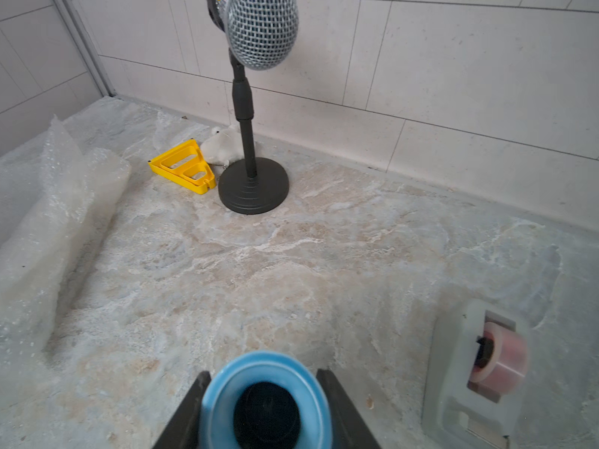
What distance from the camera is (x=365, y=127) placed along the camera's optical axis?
0.443m

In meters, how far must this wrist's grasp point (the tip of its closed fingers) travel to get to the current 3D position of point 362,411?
0.191

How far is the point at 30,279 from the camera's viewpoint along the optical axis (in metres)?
0.236

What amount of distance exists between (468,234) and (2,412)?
1.872ft

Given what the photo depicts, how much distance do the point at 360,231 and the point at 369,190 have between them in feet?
0.276

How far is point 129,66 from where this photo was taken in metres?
0.575

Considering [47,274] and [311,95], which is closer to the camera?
[47,274]

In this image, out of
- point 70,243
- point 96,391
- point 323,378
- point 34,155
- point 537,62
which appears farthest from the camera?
point 34,155

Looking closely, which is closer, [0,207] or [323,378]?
[323,378]

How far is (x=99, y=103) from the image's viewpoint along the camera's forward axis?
0.593 m

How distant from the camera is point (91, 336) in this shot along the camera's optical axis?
0.837 ft

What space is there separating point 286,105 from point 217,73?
6.20 inches

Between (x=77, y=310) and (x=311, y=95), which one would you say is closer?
(x=77, y=310)

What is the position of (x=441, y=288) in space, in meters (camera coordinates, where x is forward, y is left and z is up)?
(0.320, -0.164, -0.071)

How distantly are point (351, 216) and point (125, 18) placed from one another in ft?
1.969

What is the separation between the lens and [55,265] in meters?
0.262

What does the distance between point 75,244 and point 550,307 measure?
1.885 ft

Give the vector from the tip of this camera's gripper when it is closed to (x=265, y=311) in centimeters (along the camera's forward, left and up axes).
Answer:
(19.5, 2.9, -4.1)

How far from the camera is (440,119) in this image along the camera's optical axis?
15.24 inches

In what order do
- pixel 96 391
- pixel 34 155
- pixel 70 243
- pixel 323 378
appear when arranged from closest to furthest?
pixel 323 378, pixel 96 391, pixel 70 243, pixel 34 155

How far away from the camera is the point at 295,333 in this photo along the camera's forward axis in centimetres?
27.4

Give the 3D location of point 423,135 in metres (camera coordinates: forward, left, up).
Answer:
(0.408, -0.179, 0.122)

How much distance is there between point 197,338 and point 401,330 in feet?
0.732

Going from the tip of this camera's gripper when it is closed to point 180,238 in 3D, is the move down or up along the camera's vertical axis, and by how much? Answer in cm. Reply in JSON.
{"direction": "up", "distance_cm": 3.5}

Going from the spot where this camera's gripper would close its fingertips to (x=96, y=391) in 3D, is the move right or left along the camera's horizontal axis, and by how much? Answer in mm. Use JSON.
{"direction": "left", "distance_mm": 195}

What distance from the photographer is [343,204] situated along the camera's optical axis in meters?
0.399

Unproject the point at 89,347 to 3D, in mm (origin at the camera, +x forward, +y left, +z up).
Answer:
(248, 237, -129)
